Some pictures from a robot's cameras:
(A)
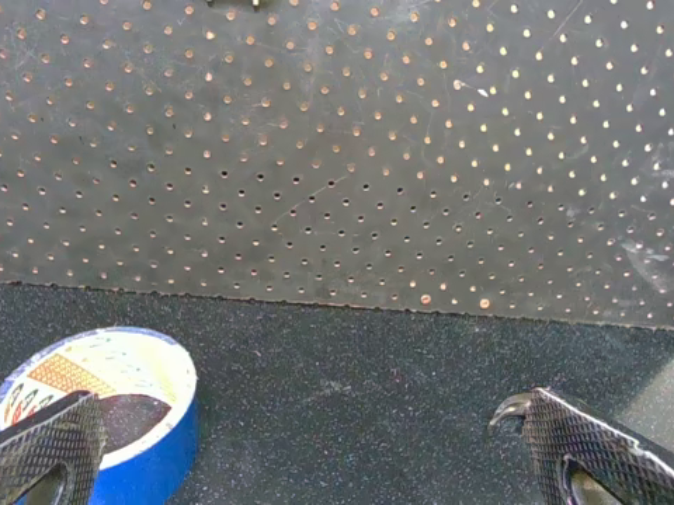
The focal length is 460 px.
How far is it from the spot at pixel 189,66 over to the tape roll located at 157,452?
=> approximately 22.4 cm
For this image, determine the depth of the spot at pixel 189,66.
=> approximately 28.6 cm
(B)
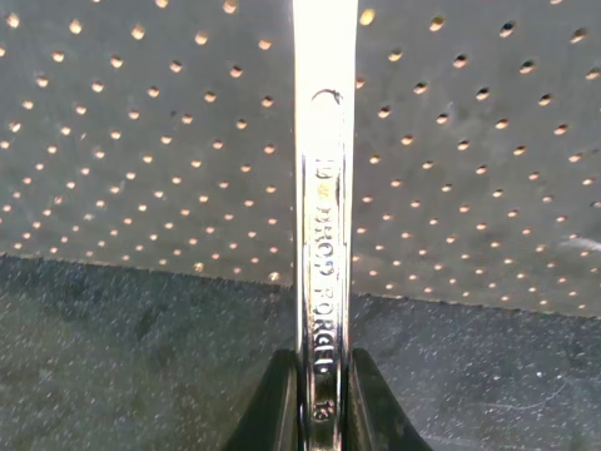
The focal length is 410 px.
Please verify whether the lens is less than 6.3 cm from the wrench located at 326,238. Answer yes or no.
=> no
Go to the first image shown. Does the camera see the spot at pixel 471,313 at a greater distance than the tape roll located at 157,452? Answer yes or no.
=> yes
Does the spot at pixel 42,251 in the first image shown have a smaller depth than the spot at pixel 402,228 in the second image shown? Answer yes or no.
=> no
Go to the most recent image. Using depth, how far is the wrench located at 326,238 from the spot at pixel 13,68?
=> approximately 18.8 cm
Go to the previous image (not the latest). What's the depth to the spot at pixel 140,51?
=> approximately 28.1 cm
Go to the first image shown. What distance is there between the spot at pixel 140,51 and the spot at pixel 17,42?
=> approximately 7.4 cm
